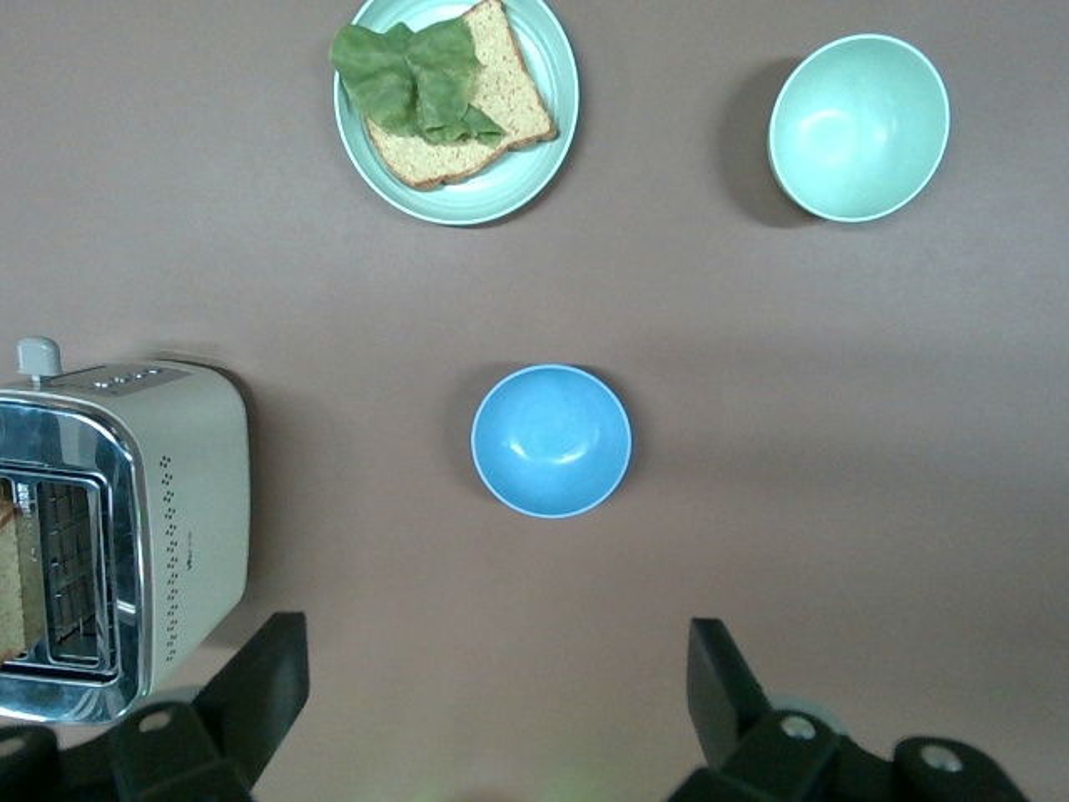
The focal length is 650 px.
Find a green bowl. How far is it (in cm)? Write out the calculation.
Pixel: (859, 129)
Endpoints: (778, 101), (941, 155)
Apparent size = √((941 - 778)² + (155 - 101)²) = 172 px
Actual size ≈ 13.2 cm
Depth = focal length × actual size / apparent size = 650 × 13.2 / 172 = 49.9 cm
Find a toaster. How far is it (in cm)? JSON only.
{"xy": [124, 455], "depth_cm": 43.9}
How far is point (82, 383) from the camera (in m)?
0.48
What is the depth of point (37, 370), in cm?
47.0
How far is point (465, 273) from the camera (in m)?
0.58
